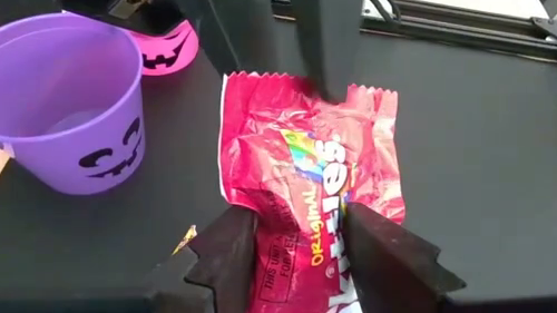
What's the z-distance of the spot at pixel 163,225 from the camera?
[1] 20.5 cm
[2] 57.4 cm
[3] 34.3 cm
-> [3] 34.3 cm
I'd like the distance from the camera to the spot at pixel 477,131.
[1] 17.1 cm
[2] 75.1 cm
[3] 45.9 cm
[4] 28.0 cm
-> [3] 45.9 cm
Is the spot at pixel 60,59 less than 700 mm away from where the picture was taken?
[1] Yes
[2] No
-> [1] Yes
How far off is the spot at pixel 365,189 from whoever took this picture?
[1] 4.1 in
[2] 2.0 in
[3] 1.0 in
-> [1] 4.1 in
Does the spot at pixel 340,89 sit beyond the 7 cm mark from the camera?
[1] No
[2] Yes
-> [2] Yes
